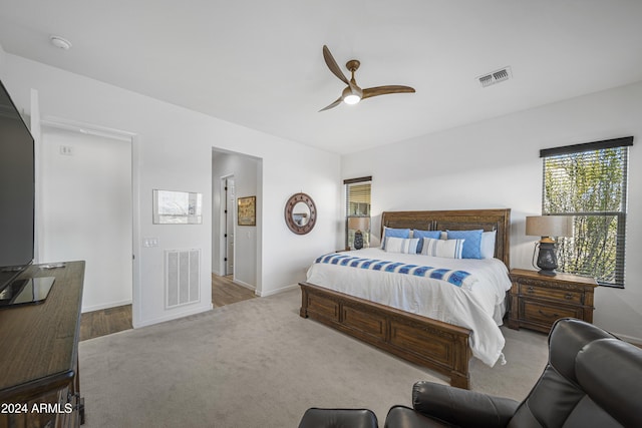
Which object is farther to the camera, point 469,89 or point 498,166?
point 498,166

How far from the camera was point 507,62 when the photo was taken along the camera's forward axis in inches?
98.0

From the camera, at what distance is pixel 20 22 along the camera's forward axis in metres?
2.00

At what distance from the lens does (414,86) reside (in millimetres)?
2930

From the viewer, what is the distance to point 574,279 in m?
2.89

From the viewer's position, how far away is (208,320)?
3.38 meters

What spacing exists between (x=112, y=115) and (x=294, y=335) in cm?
336

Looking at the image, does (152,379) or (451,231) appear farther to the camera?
(451,231)

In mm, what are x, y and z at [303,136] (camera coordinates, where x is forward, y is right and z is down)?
(4707, -328, -1445)

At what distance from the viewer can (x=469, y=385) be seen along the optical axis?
6.78ft

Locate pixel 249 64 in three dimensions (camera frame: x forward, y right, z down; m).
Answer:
(2.53, -0.72, -1.50)

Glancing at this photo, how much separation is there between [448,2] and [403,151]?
10.6 feet

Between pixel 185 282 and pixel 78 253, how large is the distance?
1589 millimetres

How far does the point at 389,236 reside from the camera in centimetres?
448

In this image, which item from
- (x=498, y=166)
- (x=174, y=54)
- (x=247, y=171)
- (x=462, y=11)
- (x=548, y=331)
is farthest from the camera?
(x=247, y=171)

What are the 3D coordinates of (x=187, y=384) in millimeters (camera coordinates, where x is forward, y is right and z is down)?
(2100, -1117, 1423)

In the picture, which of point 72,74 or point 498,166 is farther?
point 498,166

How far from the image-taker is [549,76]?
2.73 metres

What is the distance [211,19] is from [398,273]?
2803 millimetres

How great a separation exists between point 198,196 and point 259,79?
6.17ft

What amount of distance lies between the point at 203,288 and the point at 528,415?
147 inches

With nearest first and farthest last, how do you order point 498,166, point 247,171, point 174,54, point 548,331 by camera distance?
point 174,54 < point 548,331 < point 498,166 < point 247,171

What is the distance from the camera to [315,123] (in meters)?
4.05
